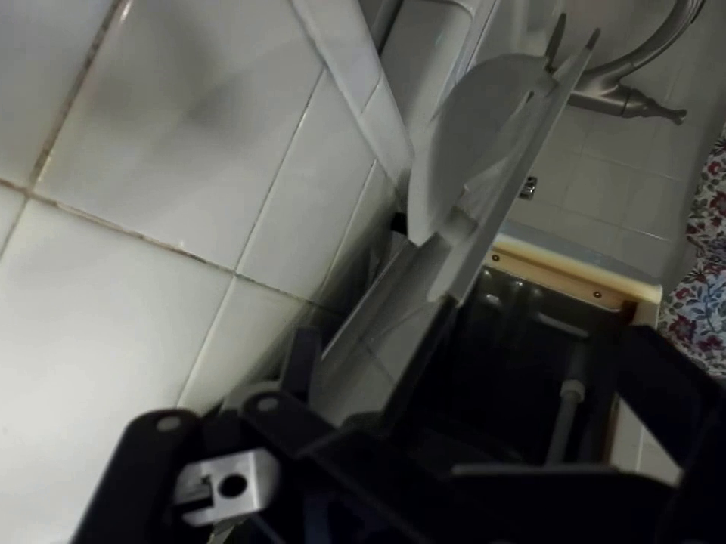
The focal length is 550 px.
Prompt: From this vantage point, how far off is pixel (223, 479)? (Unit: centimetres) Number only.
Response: 11.3

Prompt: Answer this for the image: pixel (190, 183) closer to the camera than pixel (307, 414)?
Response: No

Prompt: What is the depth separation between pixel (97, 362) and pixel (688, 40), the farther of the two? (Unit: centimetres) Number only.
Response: 79.3

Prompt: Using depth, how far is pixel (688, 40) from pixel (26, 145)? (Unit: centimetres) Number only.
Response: 112.7

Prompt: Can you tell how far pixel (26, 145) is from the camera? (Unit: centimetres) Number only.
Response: 13.0

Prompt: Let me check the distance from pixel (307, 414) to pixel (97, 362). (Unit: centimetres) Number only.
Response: 9.9

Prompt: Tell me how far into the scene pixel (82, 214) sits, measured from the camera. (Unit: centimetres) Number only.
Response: 15.2

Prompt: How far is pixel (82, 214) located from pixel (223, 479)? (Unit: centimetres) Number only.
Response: 8.5

